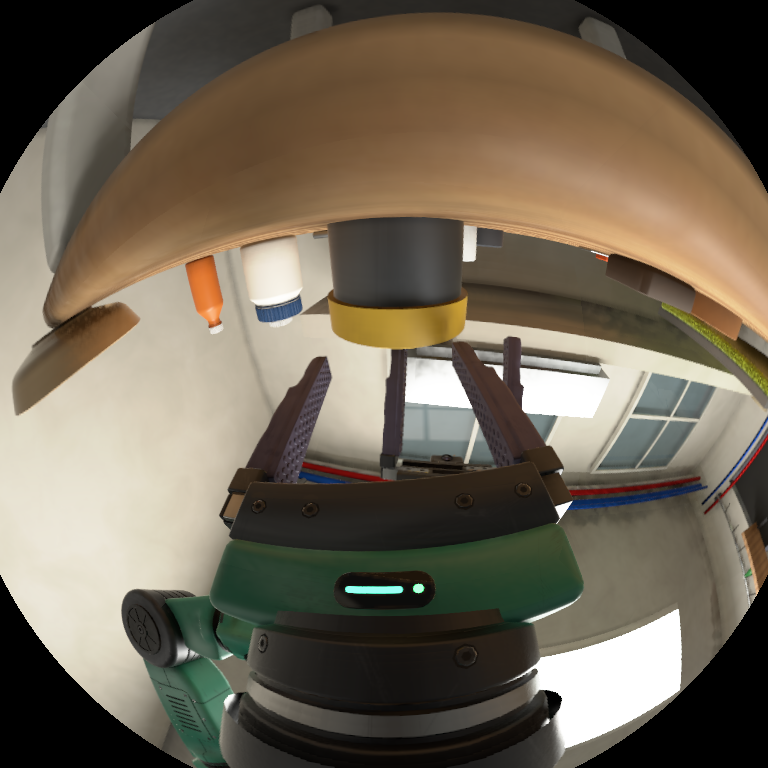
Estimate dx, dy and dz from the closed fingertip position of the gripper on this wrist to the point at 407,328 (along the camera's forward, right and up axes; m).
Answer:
(-0.011, 0.010, 0.019)

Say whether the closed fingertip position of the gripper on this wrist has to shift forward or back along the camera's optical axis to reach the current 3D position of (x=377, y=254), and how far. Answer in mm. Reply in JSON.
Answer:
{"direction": "back", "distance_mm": 31}

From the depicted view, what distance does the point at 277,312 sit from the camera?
39.6 centimetres

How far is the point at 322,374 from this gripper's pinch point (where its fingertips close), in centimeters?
4.5

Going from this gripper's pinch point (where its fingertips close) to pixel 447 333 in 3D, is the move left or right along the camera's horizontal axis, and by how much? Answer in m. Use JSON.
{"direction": "right", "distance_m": 0.039}

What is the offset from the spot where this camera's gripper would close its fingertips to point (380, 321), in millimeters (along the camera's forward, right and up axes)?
(-12, -6, 23)

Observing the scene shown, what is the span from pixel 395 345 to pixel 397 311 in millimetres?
23

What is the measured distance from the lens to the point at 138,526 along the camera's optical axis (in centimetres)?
69.5

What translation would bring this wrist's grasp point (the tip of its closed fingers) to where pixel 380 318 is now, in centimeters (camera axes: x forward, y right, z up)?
(-1.3, -0.6, 2.4)

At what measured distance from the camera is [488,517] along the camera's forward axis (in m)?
0.049

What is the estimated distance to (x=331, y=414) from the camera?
1.746m

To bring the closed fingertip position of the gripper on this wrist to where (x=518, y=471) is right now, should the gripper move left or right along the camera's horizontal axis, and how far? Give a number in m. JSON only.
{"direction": "right", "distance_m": 0.031}

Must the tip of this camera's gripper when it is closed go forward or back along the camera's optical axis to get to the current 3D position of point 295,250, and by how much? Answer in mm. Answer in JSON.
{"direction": "forward", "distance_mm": 201}

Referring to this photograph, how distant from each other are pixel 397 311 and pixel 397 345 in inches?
0.90

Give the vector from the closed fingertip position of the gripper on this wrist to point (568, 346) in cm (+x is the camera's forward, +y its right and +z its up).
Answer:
(45.7, 54.2, 9.5)

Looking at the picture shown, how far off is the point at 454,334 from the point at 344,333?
3.02 inches

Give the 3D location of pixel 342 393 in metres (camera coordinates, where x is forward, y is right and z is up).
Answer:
(1.614, -0.262, -0.060)

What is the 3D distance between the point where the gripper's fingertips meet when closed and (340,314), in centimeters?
4.6

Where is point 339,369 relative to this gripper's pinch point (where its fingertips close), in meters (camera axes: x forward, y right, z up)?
(1.345, -0.267, 0.070)

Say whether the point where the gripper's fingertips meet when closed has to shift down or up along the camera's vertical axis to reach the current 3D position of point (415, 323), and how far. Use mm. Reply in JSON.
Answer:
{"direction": "up", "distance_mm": 22}
